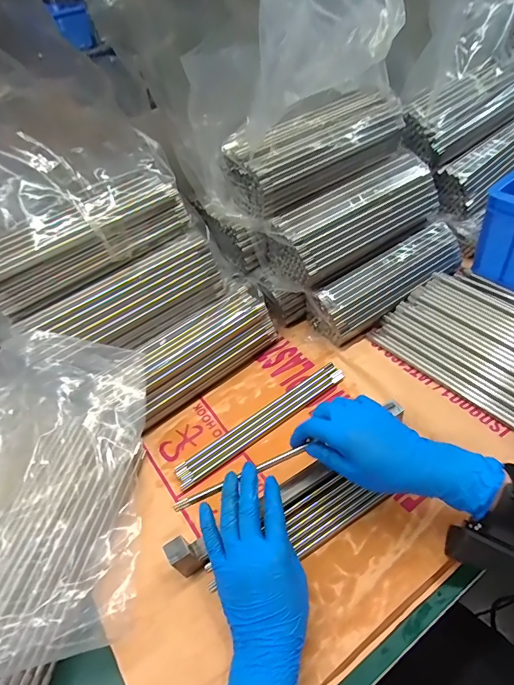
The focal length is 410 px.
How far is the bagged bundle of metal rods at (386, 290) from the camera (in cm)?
57.7
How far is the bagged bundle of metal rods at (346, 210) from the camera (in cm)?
55.3
